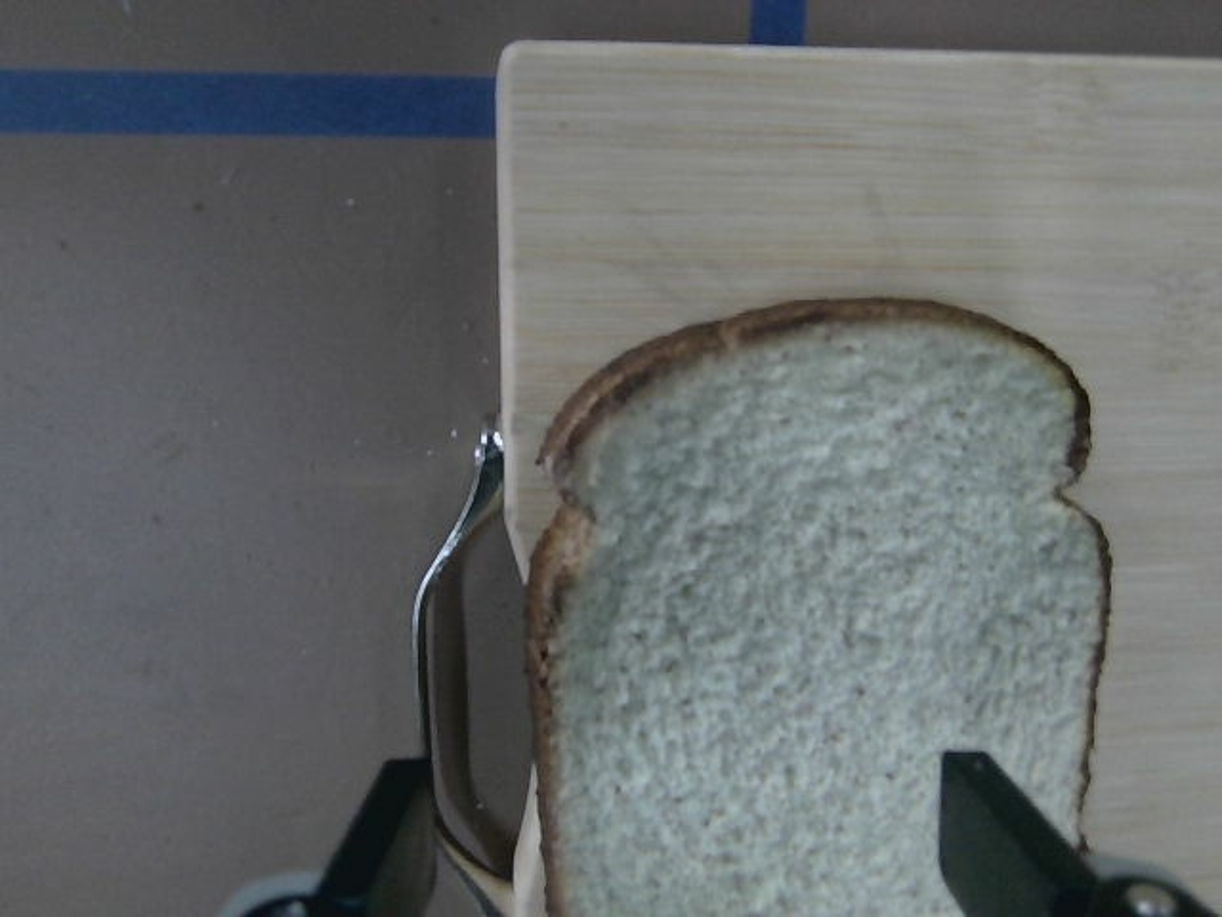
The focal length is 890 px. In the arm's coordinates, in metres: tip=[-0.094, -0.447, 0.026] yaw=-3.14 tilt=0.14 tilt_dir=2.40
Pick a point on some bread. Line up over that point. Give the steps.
Bread: at (816, 572)
Where the gripper would land: (679, 775)
Error right in the picture ≈ 0.024 m
Error up in the picture ≈ 0.038 m
Picture right, in the arm's axes = (cos(yaw), sin(yaw)) = (cos(-3.14), sin(-3.14)) = (-1.000, -0.002)
Picture up, in the arm's axes = (-sin(yaw), cos(yaw)) = (0.002, -1.000)
Move = error right · picture right + error up · picture up = 0.024 · (-1.000, -0.002) + 0.038 · (0.002, -1.000) = (-0.024, -0.038) m
Goal = tip + move = (-0.094, -0.447) + (-0.024, -0.038) = (-0.118, -0.485) m
Distance to move = √((-0.024)² + (-0.038)²) = 0.045 m
Lined up to begin with (within 0.02 m)? 0.045 ≥ 0.02, so no
